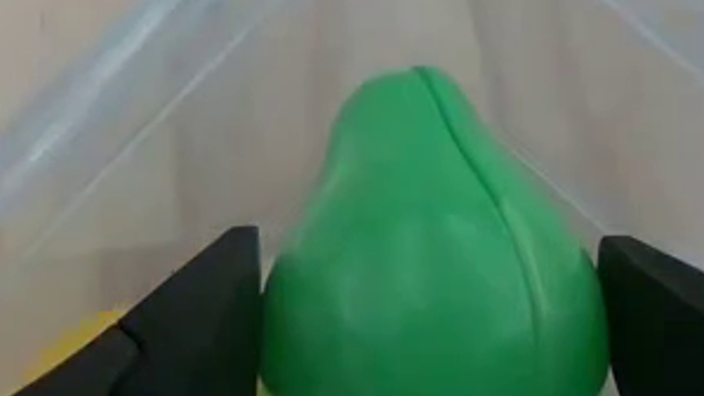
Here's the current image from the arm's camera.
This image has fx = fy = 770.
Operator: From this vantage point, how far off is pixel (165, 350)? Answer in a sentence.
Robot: The camera is 7.2 centimeters from pixel (165, 350).
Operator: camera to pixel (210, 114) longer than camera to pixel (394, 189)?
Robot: yes
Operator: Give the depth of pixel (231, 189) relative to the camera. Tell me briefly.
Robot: 16.7 centimeters from the camera.
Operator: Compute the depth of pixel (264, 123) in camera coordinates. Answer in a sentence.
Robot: It's about 16.7 centimeters away.
